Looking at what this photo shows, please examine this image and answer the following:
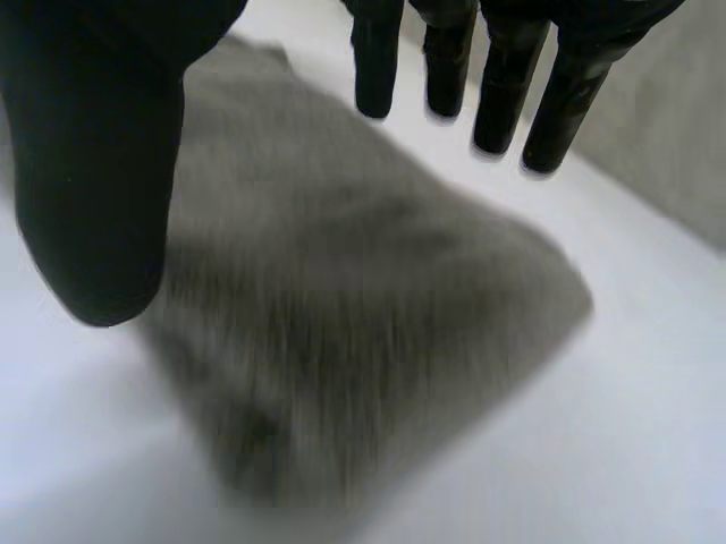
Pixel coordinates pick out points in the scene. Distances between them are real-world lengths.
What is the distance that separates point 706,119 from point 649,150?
0.213 ft

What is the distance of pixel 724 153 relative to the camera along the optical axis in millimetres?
527

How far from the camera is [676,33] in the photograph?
54.0 cm

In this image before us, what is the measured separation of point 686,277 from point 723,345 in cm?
9.6

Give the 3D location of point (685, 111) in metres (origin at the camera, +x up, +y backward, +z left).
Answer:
(0.194, -0.547, -0.404)

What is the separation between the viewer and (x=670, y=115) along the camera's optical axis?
1.828 ft

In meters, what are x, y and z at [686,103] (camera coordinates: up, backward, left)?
(0.203, -0.544, -0.403)

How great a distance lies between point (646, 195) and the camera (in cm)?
59.0

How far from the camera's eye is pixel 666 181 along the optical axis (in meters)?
0.572

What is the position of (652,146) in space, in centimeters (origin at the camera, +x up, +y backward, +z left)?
(15.8, -57.6, -38.3)

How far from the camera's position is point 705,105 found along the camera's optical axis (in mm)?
532

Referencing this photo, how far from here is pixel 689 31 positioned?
53.2 cm

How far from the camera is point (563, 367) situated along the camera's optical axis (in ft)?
1.179

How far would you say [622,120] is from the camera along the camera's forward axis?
59.7 centimetres
